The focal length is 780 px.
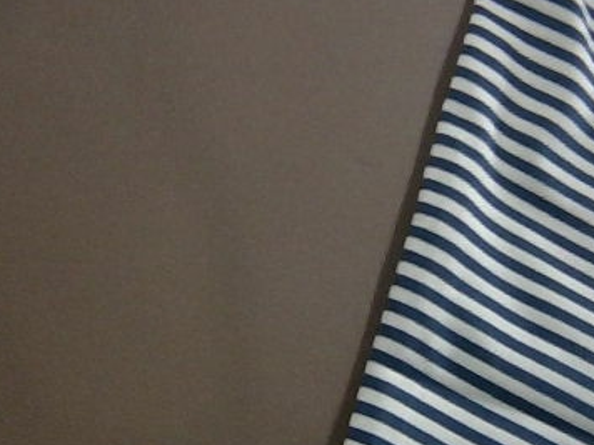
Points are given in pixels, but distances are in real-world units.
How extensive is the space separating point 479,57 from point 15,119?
0.12 metres

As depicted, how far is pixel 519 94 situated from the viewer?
0.688ft

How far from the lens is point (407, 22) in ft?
0.68

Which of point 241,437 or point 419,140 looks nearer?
point 241,437

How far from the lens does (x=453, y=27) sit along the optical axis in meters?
0.21

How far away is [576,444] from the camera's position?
7.55 inches

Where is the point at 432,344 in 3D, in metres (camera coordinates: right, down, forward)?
(0.033, 0.030, 0.188)

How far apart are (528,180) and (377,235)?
4.6cm

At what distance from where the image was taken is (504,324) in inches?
7.68

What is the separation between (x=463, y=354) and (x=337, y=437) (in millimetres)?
38

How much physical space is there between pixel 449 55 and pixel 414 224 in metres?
0.05

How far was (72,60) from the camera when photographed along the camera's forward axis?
18.9 cm

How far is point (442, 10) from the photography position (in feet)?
0.69

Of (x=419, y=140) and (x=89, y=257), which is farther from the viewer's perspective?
(x=419, y=140)

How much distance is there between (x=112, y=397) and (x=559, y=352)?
0.367ft

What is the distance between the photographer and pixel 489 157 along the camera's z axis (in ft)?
0.67

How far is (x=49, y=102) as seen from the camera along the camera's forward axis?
0.18 m

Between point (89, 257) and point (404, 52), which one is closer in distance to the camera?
point (89, 257)

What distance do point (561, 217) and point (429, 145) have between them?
41 millimetres

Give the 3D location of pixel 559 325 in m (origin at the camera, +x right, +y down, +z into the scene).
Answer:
(0.068, 0.027, 0.199)

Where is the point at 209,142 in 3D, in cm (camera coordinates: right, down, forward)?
(-2.1, -1.9, 19.0)
